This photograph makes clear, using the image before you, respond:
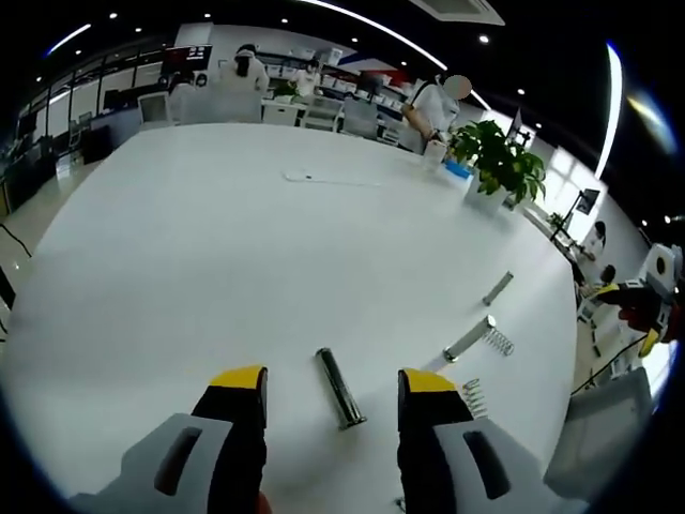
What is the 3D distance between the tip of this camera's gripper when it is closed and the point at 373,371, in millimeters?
53

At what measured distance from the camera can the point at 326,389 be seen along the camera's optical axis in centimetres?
13.9

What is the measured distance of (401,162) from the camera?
0.81 metres

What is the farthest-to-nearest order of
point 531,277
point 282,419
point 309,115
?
point 309,115 > point 531,277 > point 282,419

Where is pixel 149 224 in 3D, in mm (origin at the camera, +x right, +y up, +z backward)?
(-223, 51, -198)

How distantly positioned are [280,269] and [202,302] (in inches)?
3.15

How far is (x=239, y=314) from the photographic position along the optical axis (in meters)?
0.16

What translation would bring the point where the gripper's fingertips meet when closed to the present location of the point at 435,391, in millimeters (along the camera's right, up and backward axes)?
(39, 5, 35)

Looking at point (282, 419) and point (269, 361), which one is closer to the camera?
point (282, 419)

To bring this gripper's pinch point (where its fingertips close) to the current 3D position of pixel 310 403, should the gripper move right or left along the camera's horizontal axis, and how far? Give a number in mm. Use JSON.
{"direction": "left", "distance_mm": 20}

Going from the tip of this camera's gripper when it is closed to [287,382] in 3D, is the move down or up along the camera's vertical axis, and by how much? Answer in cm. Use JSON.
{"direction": "down", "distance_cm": 1.9}

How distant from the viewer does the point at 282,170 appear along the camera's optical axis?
15.57 inches

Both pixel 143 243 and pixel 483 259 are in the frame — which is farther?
pixel 483 259

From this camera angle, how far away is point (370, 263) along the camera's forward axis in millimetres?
255

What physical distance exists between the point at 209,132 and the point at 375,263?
0.68 metres

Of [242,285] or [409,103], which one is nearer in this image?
[242,285]

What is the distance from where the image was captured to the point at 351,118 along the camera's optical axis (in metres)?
1.89

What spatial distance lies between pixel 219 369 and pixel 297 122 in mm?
2997

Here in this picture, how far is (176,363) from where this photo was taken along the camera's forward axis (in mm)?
116

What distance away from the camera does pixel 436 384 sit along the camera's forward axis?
0.09 m

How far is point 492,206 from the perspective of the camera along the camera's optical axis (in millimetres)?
654

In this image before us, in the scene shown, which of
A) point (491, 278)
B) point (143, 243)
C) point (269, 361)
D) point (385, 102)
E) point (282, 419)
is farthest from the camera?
point (385, 102)

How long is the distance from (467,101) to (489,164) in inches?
248.50

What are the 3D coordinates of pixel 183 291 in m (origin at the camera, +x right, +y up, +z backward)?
(-0.128, -0.021, -0.158)

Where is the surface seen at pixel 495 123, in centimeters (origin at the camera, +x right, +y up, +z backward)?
(57.9, 52.3, -55.0)

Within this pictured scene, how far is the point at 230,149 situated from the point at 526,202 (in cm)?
555.0

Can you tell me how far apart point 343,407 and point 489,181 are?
0.77m
